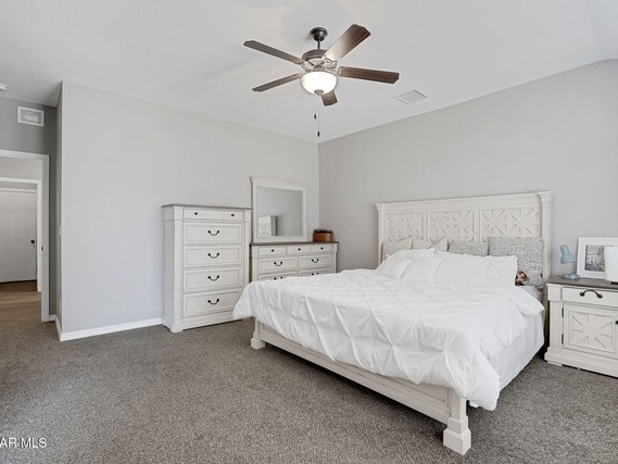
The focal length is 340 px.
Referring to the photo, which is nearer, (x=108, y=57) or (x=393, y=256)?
(x=108, y=57)

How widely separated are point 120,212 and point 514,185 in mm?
4409

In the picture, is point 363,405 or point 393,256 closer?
point 363,405

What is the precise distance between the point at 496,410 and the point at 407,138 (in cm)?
345

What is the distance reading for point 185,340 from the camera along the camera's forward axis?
3.59 m

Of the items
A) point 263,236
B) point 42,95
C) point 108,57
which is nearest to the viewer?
point 108,57

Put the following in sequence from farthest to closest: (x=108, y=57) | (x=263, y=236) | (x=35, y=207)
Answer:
(x=35, y=207) > (x=263, y=236) > (x=108, y=57)

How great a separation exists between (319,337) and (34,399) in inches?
78.6

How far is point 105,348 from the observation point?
11.1ft

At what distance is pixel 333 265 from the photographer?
5533 millimetres

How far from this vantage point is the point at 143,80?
3.58 meters

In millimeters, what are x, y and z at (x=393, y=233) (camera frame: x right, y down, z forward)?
(1184, 16, 4652)

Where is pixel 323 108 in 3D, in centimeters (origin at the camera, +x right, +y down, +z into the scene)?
(19, -160, 434)

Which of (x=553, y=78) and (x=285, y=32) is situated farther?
(x=553, y=78)

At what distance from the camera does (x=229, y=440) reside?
1.86 m

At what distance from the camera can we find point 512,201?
351 centimetres

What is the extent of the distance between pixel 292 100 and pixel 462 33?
2.03m

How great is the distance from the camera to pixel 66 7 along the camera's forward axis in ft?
7.94

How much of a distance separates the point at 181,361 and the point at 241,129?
328 centimetres

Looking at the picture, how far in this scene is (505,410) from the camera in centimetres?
214

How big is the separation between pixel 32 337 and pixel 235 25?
381 cm

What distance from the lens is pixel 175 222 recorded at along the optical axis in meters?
3.88

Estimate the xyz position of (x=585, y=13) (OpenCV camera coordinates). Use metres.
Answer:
(1.96, -1.54, 2.32)
